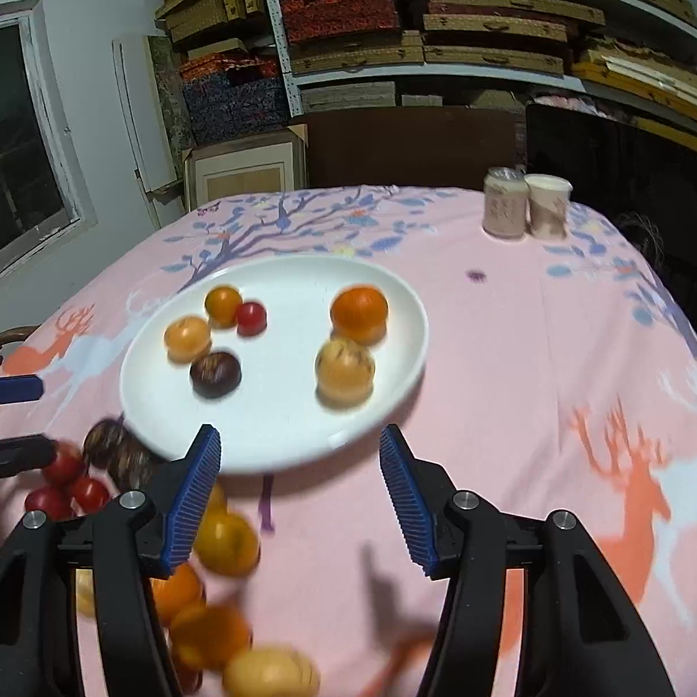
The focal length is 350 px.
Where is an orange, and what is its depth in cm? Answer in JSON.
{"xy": [361, 307], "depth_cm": 27.1}
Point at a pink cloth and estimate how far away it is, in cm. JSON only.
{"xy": [564, 361], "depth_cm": 23.5}
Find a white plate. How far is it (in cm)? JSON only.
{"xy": [271, 423], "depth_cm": 24.5}
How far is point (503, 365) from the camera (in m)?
0.251
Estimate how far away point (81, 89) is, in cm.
97.7
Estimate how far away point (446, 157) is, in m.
1.112
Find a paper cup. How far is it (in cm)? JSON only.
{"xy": [549, 194], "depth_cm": 36.1}
